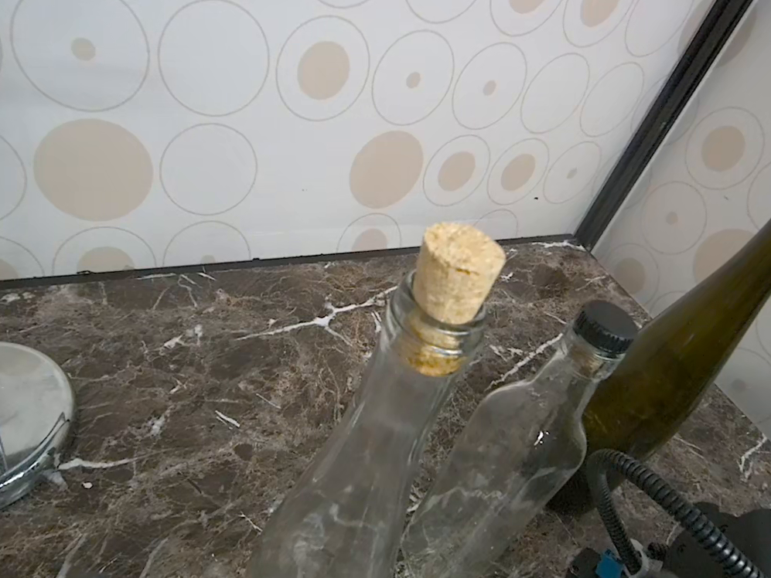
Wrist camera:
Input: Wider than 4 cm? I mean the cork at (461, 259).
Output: no
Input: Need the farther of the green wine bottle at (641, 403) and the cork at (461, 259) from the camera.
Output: green wine bottle
